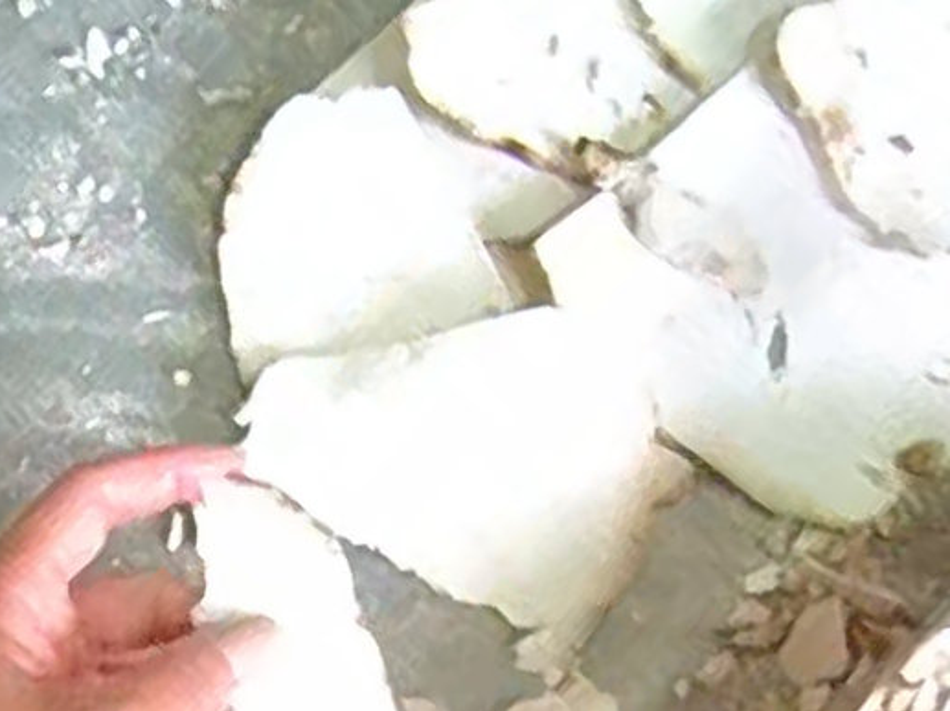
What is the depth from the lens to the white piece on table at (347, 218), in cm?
45.5
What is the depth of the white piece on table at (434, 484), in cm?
41.5
